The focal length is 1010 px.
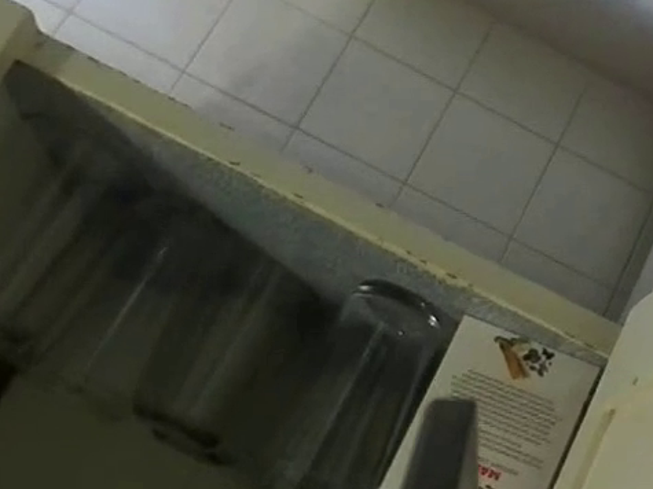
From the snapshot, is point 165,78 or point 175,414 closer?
point 175,414

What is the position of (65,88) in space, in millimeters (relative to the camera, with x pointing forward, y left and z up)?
(631, 143, 87)

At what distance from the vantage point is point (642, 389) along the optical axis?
18.45 inches

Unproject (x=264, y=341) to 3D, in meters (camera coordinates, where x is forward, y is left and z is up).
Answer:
(0.724, 0.041, -0.068)

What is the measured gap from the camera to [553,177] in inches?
37.14

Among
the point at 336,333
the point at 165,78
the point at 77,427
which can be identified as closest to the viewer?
the point at 336,333

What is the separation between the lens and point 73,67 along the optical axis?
631mm

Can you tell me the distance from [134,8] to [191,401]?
42.4 centimetres

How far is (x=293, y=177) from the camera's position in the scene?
0.615m

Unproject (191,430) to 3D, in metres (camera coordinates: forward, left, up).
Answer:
(0.716, 0.089, -0.128)

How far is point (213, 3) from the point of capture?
3.239ft

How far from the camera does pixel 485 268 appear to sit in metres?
0.606

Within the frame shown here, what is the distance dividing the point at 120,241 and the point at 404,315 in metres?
0.197

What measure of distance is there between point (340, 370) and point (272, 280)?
9.4 cm

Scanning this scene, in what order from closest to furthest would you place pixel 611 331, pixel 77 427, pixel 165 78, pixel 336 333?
pixel 611 331
pixel 336 333
pixel 77 427
pixel 165 78

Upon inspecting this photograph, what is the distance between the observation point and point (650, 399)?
45.0cm

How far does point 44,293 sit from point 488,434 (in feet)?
0.980

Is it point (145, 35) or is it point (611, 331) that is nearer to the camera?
point (611, 331)

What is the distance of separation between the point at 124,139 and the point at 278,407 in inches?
7.84

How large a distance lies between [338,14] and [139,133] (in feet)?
1.307

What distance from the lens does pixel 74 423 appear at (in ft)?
2.807

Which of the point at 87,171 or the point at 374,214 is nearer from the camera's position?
the point at 374,214

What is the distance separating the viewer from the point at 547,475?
0.580 meters
